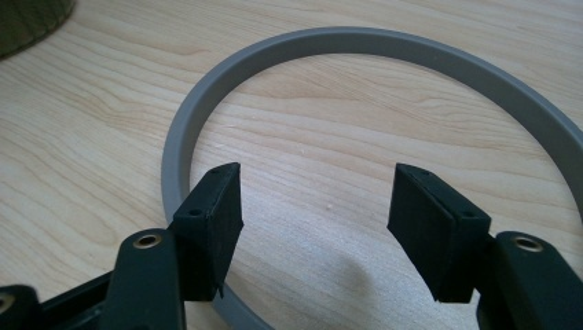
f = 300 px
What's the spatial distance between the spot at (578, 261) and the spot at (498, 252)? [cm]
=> approximately 10.3 cm
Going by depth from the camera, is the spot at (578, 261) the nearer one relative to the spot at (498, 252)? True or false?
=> false
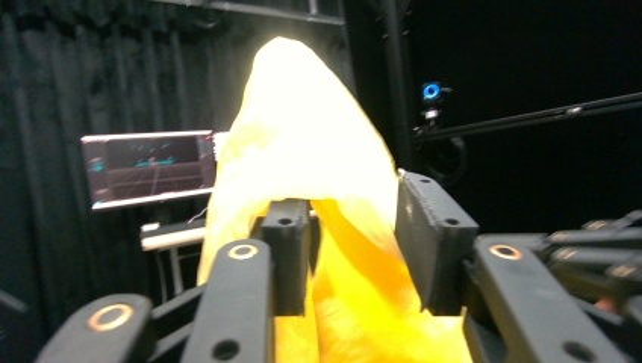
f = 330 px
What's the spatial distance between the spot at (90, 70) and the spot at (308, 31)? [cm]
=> approximately 140.8 cm
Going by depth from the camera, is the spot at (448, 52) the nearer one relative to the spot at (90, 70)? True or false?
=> true
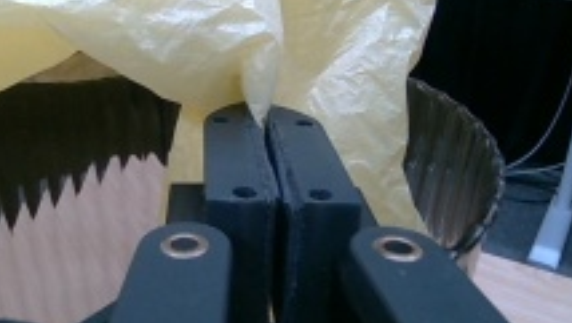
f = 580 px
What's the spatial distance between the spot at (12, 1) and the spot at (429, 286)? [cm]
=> approximately 8.6 cm
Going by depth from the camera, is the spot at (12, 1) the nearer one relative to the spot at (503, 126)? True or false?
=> true
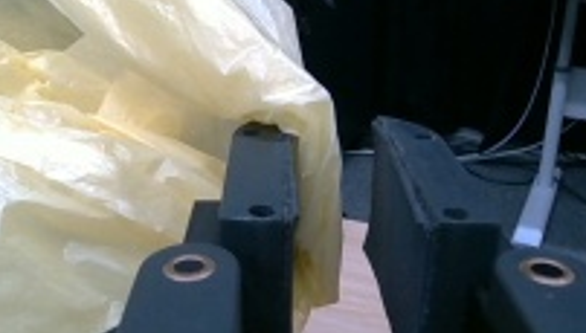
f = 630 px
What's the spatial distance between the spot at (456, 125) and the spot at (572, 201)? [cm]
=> approximately 49.3 cm
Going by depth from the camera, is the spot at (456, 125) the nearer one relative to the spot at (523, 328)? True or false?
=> false
